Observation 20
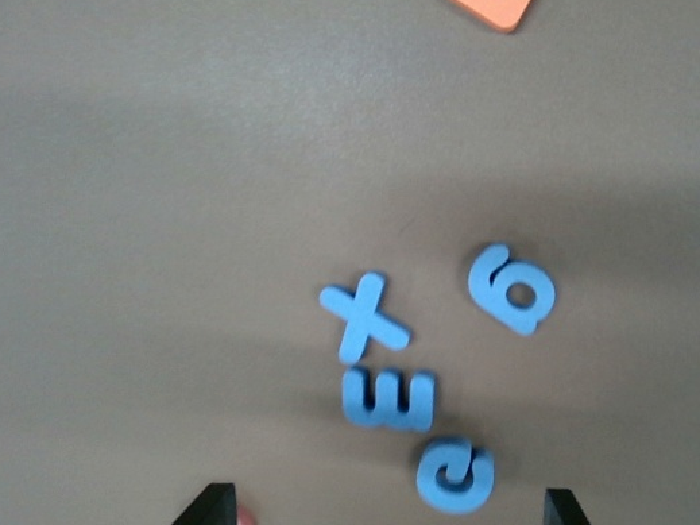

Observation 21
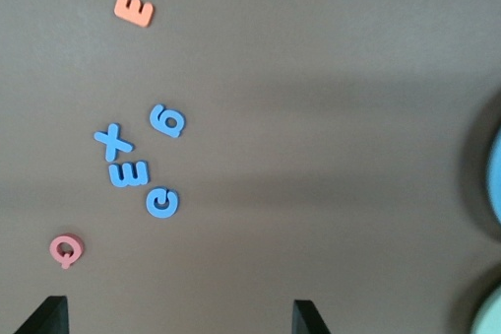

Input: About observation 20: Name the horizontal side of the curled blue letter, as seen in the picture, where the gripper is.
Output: Left.
